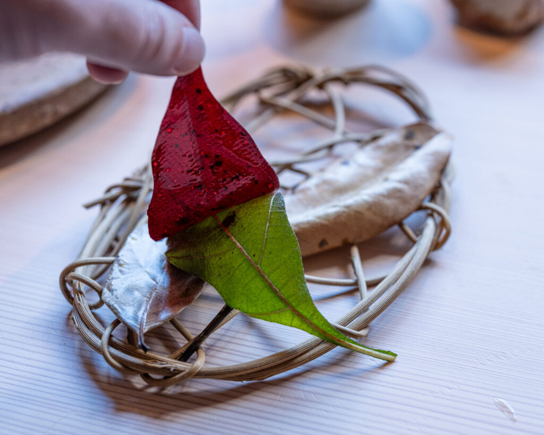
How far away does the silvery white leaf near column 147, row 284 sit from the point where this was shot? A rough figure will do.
0.24 m
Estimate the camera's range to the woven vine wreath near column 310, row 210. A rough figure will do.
0.28 m
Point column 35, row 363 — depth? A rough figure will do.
0.24 m
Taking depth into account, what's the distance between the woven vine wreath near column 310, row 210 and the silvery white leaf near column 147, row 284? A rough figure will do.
0.07 m
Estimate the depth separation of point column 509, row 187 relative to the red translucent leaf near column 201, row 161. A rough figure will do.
0.09 m
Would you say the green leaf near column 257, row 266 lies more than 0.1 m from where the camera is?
yes
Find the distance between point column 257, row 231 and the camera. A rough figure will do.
0.23 m
